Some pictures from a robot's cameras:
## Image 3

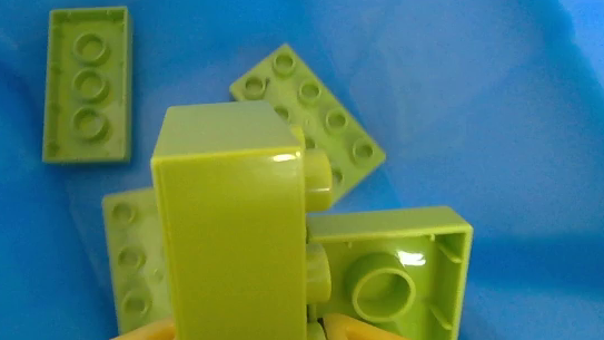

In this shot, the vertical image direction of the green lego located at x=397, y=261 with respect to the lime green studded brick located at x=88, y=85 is down.
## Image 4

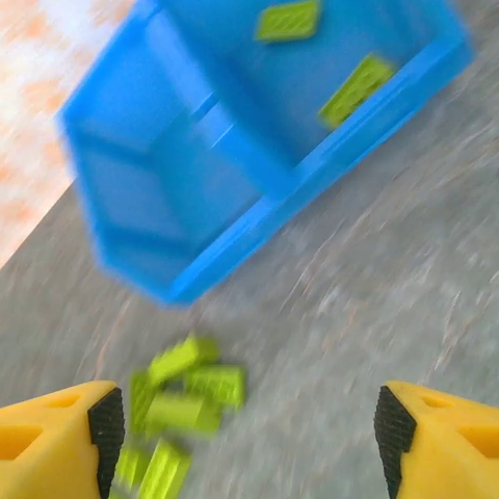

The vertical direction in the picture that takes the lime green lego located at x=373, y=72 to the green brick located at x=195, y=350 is down.
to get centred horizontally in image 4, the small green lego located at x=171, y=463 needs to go right.
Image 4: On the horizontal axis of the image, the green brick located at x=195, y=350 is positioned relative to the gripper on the left.
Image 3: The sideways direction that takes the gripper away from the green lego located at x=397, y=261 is left.
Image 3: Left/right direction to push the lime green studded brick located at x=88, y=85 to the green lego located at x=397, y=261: right.
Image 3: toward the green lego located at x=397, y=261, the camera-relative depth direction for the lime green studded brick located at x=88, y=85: closer
